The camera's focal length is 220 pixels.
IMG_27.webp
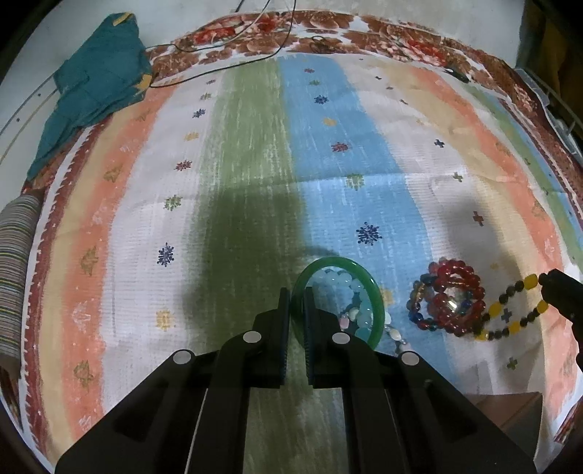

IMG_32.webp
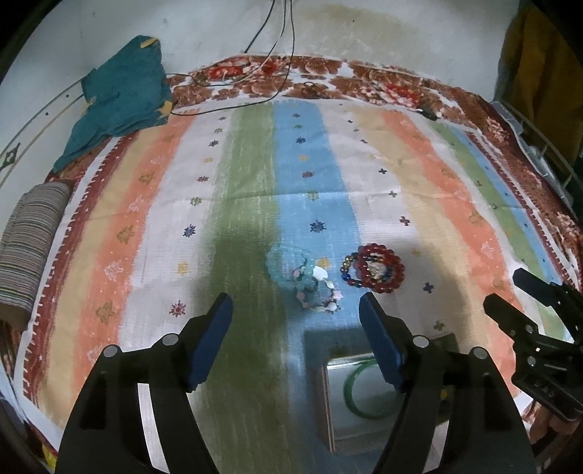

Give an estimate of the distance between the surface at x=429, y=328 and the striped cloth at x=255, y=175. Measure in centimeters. about 36 cm
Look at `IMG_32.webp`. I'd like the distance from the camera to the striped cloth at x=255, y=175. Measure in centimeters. about 38 cm
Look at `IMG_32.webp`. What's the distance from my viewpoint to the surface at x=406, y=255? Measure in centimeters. about 30 cm
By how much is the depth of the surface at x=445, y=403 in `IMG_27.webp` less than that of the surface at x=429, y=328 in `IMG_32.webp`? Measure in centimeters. 19 cm
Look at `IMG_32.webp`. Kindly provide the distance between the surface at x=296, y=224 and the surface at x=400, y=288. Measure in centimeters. about 17 cm
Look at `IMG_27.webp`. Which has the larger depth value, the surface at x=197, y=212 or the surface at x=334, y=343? the surface at x=197, y=212
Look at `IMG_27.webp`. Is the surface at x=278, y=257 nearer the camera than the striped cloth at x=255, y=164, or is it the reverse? the surface at x=278, y=257
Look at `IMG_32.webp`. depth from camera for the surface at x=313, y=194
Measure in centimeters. about 35 cm
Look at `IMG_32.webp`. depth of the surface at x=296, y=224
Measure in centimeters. about 32 cm
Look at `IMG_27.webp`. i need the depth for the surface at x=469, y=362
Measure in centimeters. about 14 cm
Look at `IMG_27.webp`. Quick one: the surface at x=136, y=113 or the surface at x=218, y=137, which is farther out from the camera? the surface at x=136, y=113
